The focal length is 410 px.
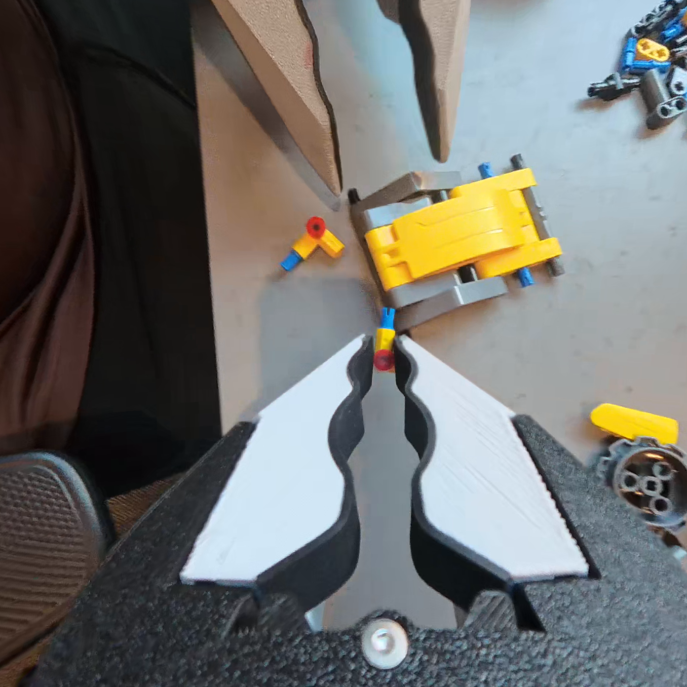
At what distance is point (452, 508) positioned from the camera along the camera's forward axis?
0.070 m

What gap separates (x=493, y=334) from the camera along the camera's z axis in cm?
17.2

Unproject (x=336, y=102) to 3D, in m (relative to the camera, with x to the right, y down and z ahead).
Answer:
(-0.001, -0.102, 0.189)

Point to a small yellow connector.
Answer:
(383, 343)

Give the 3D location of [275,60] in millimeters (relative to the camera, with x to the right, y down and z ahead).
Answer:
(-18, -80, 129)

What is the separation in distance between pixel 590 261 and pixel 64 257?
0.933ft

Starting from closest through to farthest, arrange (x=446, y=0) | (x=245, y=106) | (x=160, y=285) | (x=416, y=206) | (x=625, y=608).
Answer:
(x=625, y=608), (x=446, y=0), (x=416, y=206), (x=245, y=106), (x=160, y=285)

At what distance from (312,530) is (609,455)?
14.9cm

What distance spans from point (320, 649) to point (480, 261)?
149 millimetres

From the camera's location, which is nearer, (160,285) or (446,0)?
(446,0)

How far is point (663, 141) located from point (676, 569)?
20.5cm

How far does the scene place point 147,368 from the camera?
0.268 metres

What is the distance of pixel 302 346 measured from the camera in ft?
0.568

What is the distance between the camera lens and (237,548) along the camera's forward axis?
0.067 metres

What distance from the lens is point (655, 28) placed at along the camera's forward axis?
18.7cm

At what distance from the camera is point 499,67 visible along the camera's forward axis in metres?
0.190

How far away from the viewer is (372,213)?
16.4 cm

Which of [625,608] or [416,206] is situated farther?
[416,206]
